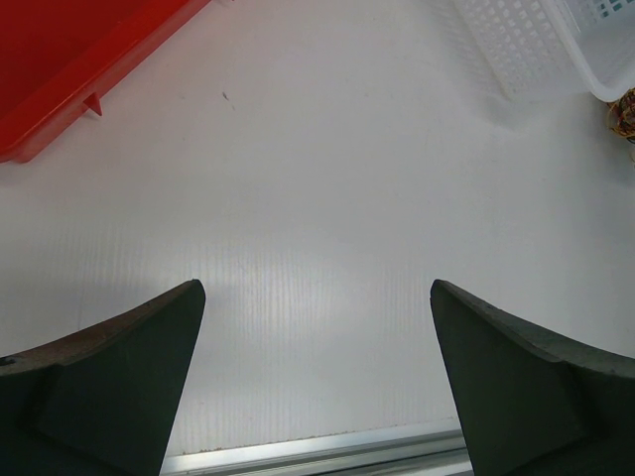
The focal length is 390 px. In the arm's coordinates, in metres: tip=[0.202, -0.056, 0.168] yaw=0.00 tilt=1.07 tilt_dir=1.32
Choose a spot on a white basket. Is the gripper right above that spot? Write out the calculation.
White basket: at (546, 49)
Going straight down, the gripper lands at: (218, 295)
Offset right in the image ≈ 0.290 m
Offset up in the image ≈ 0.234 m
Image right, in the arm's axes = (cos(yaw), sin(yaw)) = (cos(0.00), sin(0.00)) = (1.000, 0.000)
Image up, in the arm's axes = (-sin(yaw), cos(yaw)) = (0.000, 1.000)
Move = offset right × image right + offset up × image up = 0.290 × (1.000, 0.000) + 0.234 × (0.000, 1.000) = (0.290, 0.234) m
Target = tip + move = (0.202, -0.056) + (0.290, 0.234) = (0.492, 0.178) m
Distance to move = √(0.290² + 0.234²) = 0.373 m
Lined up (within 0.02 m)? 0.373 ≥ 0.02, so no
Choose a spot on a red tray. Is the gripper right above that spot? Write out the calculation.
Red tray: at (66, 50)
Going straight down, the gripper lands at: (218, 295)
Offset right in the image ≈ -0.108 m
Offset up in the image ≈ 0.168 m
Image right, in the arm's axes = (cos(yaw), sin(yaw)) = (cos(0.00), sin(0.00)) = (1.000, 0.000)
Image up, in the arm's axes = (-sin(yaw), cos(yaw)) = (0.000, 1.000)
Move = offset right × image right + offset up × image up = -0.108 × (1.000, 0.000) + 0.168 × (0.000, 1.000) = (-0.108, 0.168) m
Target = tip + move = (0.202, -0.056) + (-0.108, 0.168) = (0.094, 0.112) m
Distance to move = √((-0.108)² + 0.168²) = 0.200 m
Lined up (within 0.02 m)? 0.200 ≥ 0.02, so no
